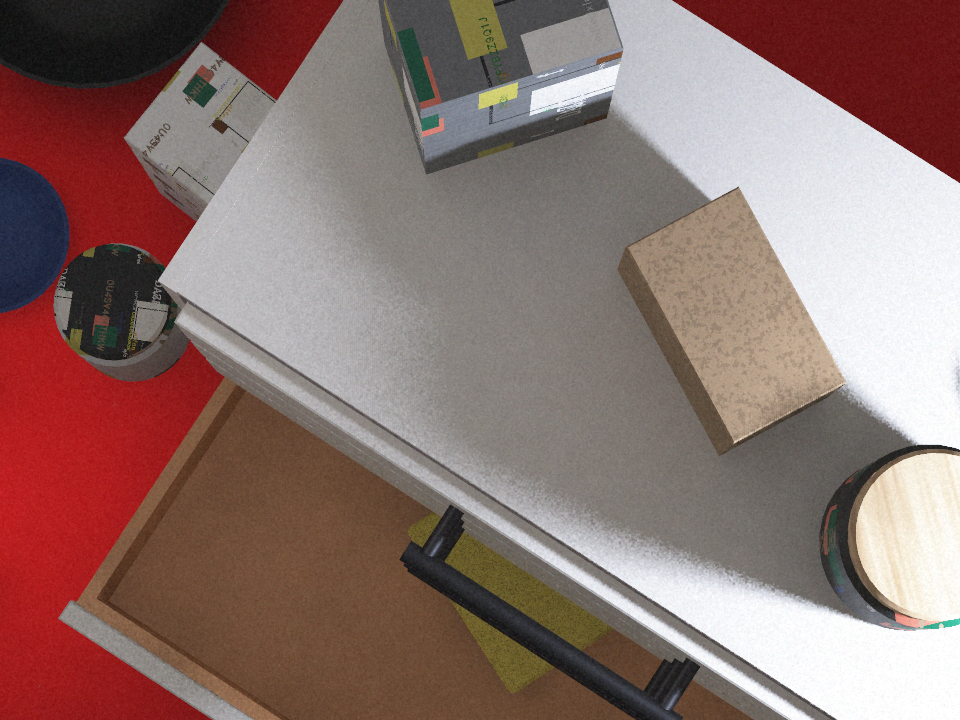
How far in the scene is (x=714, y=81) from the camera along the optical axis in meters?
1.49

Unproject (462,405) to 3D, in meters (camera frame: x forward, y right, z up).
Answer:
(1.472, -0.008, -0.021)

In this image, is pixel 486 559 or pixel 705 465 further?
pixel 486 559

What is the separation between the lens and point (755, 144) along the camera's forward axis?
1484 mm

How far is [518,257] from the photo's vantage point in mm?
1479

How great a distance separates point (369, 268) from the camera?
1.48m

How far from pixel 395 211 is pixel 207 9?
470mm

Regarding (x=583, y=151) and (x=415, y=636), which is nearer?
(x=583, y=151)

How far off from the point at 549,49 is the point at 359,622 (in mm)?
577

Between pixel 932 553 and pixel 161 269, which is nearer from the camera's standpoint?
pixel 932 553

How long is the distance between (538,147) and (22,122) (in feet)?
1.82

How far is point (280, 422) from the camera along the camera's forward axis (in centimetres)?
182.3

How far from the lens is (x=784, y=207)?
1481mm

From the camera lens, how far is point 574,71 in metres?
1.33

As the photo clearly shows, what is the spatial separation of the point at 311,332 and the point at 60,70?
49.3 cm

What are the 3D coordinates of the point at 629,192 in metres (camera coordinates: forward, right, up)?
(1.482, 0.070, 0.078)

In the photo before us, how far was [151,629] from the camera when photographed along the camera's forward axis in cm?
180.4
